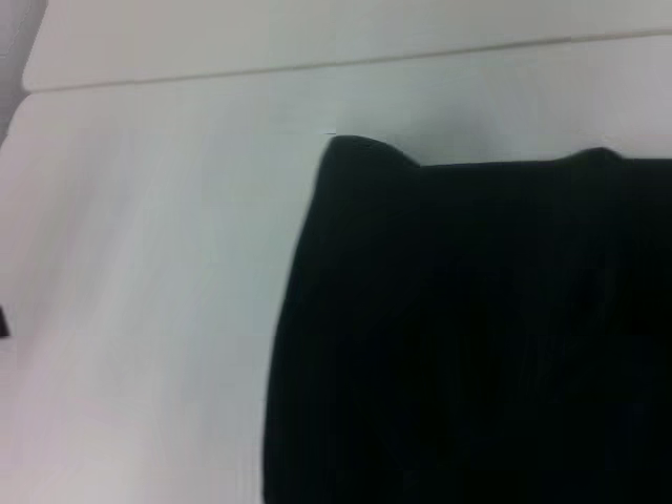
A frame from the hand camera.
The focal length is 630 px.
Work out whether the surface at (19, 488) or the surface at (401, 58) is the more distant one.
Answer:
surface at (19, 488)
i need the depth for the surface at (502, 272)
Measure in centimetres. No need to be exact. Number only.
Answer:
33
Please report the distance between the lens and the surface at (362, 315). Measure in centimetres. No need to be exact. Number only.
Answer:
33
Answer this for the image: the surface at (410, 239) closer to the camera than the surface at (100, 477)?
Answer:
Yes.
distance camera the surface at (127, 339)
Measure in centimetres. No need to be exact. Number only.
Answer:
48
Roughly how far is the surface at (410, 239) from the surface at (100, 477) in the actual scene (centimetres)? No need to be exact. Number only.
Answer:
29
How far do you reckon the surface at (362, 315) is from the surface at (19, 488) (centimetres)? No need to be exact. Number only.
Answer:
35
